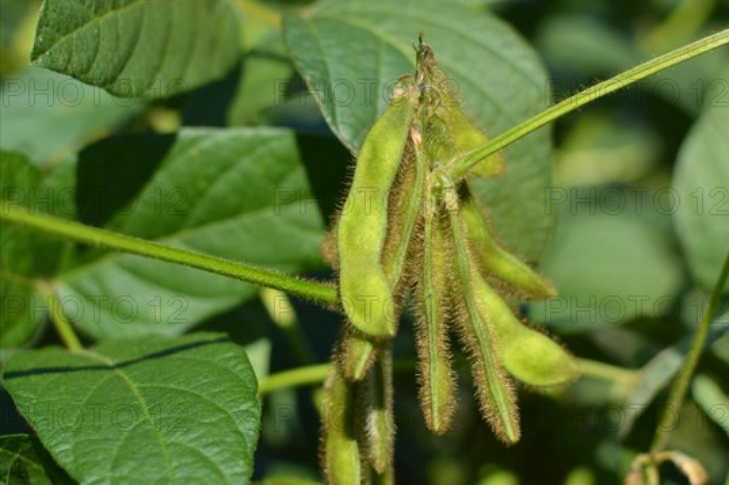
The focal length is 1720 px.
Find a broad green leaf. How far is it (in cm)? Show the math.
Position in the image: (191, 216)
Opposite edges: (58, 289), (335, 148)
Apparent size = √((335 − 58)² + (289 − 148)²) = 311 px
True size ≈ 6.6 cm
Depth = focal length × true size / apparent size = 1720 × 6.6 / 311 = 36.5 cm
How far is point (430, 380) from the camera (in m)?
0.30
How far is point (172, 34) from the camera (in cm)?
36.9
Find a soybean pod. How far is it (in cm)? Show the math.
Position in the image: (480, 333)
Opposite edges: (442, 176), (507, 442)
Apparent size = √((507 − 442)² + (442 − 176)²) = 274 px
True size ≈ 4.8 cm
Depth = focal length × true size / apparent size = 1720 × 4.8 / 274 = 30.1 cm
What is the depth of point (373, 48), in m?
0.37
